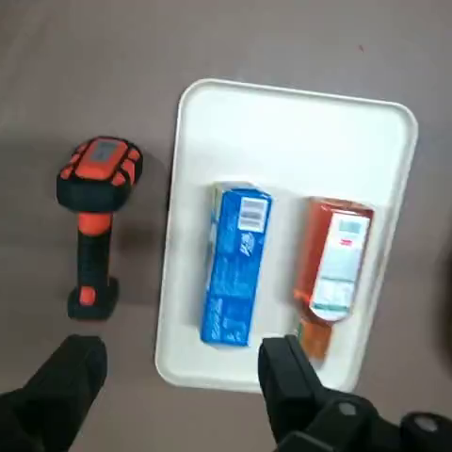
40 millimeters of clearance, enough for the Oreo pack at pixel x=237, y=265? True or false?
false
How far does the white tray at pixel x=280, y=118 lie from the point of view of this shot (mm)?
about 405 millimeters
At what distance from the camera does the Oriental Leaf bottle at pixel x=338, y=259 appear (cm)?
about 38.2 centimeters
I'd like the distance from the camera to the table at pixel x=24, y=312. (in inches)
about 18.2 inches
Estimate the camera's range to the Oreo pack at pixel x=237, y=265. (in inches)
about 15.3 inches
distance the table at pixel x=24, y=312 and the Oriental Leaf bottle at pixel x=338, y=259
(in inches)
about 15.2 inches
